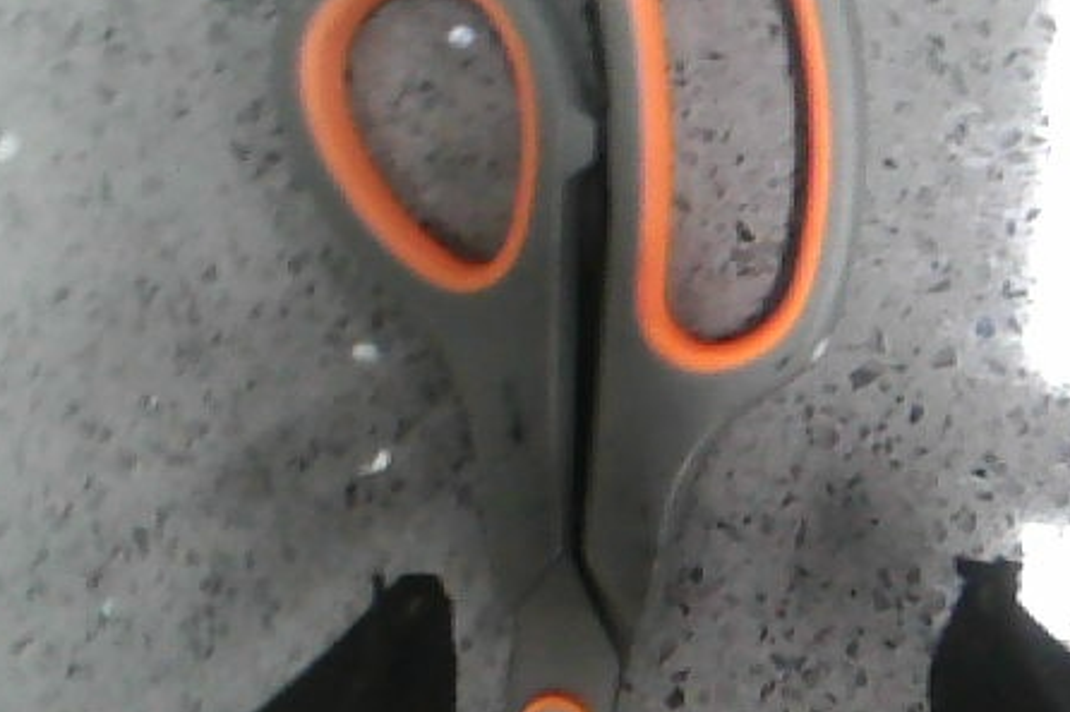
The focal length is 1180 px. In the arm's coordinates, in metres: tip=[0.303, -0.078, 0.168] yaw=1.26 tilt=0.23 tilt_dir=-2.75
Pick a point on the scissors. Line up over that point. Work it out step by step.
Scissors: at (569, 329)
Where the gripper would land: (747, 487)
Gap right in the picture ≈ -0.025 m
Gap up in the picture ≈ 0.022 m
Picture right, in the arm's axes = (cos(yaw), sin(yaw)) = (cos(1.26), sin(1.26)) = (0.306, 0.952)
Picture up, in the arm's axes = (-sin(yaw), cos(yaw)) = (-0.952, 0.306)
Move = gap right × picture right + gap up × picture up = -0.025 × (0.306, 0.952) + 0.022 × (-0.952, 0.306) = (-0.029, -0.017) m
Goal = tip + move = (0.303, -0.078) + (-0.029, -0.017) = (0.274, -0.095) m
Length of the move = √((-0.029)² + (-0.017)²) = 0.034 m
Lined up before moving (within 0.02 m)? 0.034 ≥ 0.02, so no
